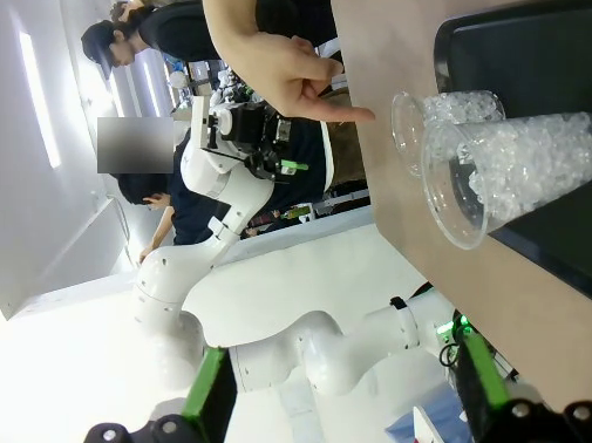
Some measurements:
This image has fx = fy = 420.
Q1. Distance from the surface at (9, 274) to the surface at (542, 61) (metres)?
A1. 2.817 metres.

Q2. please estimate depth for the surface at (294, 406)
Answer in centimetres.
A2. 224.0 centimetres.

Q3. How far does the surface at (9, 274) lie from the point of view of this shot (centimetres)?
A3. 221.3 centimetres.

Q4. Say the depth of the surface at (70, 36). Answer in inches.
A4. 142.2 inches.

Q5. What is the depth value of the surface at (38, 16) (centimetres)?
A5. 295.8 centimetres.

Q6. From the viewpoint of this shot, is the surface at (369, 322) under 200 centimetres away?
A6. Yes.

